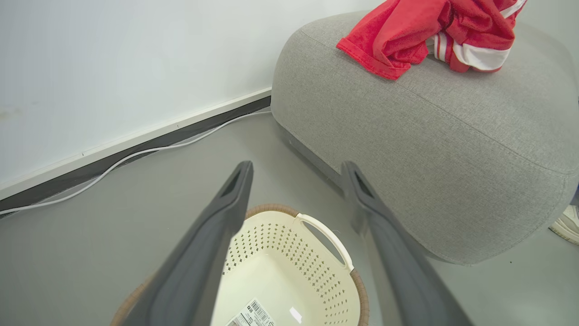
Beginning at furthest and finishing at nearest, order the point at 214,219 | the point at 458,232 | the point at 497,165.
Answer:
the point at 458,232, the point at 497,165, the point at 214,219

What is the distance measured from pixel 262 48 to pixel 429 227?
1.796ft

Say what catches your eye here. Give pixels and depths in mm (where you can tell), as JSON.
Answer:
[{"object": "grey seat", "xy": [453, 149], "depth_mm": 290}, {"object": "red clothing", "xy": [415, 32], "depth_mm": 297}, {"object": "shoe", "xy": [567, 223]}, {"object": "white cable", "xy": [136, 154]}]

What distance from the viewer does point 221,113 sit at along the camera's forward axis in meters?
0.61

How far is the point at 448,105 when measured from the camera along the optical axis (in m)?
0.30

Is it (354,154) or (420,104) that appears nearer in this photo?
(420,104)

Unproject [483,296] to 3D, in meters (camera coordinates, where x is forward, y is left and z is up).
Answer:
(0.426, -0.399, -0.287)

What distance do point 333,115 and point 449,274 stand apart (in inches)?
16.08

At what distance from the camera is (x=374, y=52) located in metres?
0.33

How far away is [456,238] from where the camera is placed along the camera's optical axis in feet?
1.05

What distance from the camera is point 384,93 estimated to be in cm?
33.3

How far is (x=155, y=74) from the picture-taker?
17.15 inches

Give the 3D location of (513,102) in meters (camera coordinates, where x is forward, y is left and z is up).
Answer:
(0.289, -0.310, 0.076)

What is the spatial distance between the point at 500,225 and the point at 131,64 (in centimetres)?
63.7

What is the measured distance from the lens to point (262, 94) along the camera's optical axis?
2.195 ft

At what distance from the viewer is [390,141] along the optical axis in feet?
1.12

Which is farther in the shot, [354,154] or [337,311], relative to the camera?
[354,154]

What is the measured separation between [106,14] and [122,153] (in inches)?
11.02
